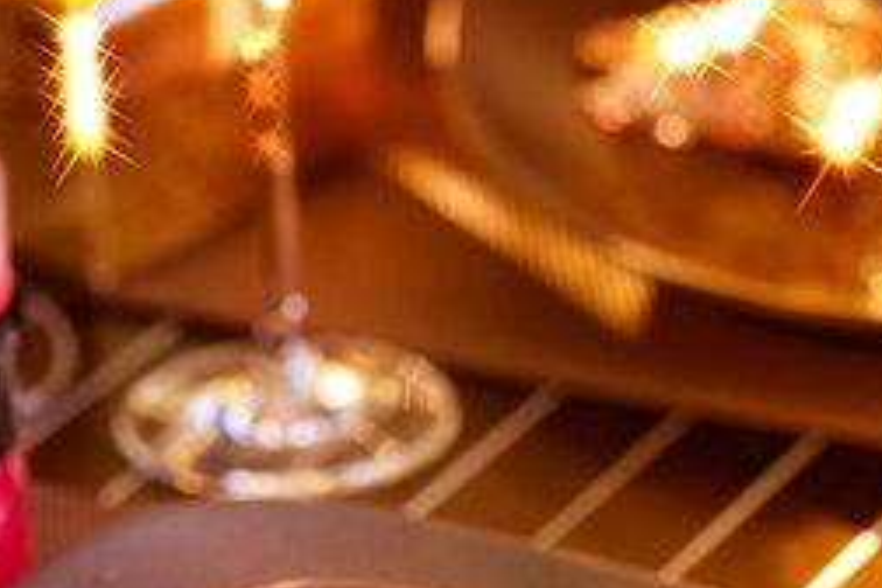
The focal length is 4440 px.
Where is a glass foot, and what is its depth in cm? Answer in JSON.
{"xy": [288, 418], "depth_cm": 113.6}
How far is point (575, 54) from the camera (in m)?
1.248
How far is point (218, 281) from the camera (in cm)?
119.7
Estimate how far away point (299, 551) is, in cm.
94.7
